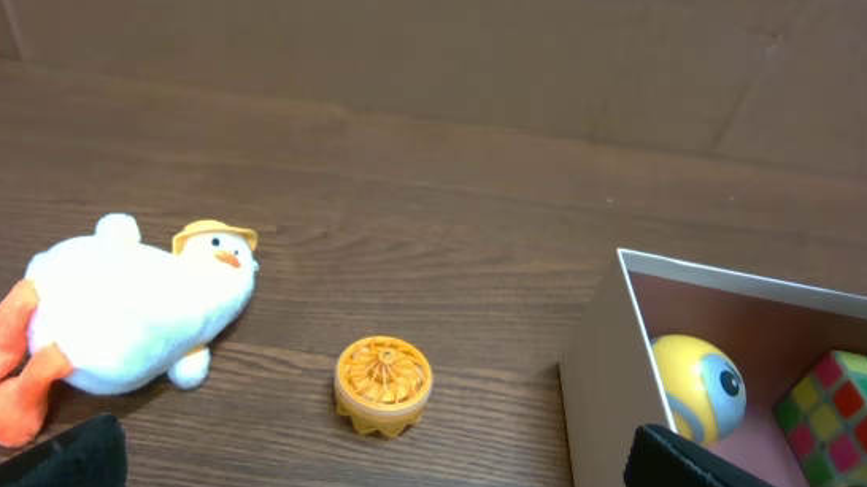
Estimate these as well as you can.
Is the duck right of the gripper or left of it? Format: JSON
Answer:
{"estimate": "left"}
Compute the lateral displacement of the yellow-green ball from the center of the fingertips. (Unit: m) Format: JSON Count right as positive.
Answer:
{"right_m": 0.160}
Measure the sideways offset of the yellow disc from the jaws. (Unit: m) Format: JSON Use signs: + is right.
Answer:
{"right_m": 0.002}
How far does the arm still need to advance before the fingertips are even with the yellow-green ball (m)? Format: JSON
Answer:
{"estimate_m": 0.132}
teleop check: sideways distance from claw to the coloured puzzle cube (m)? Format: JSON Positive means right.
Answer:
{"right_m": 0.239}
